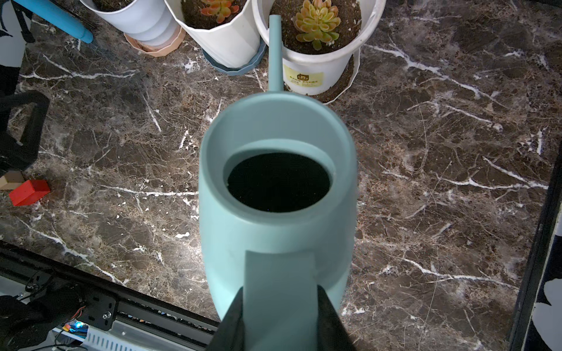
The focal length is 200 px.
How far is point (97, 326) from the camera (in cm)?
41.6
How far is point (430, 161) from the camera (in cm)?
36.5
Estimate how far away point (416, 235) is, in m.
0.367
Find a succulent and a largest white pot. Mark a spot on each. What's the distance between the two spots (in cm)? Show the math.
Succulent: at (317, 20), depth ~ 27.2 cm
Largest white pot: at (311, 72), depth ~ 29.1 cm
Difference in the image plane ~ 5.8 cm
Depth difference = 29.1 - 27.2 = 1.9 cm
Straight-line distance = sqrt(difference in the image plane**2 + depth difference**2) = sqrt(5.8**2 + 1.9**2) = 6.1 cm
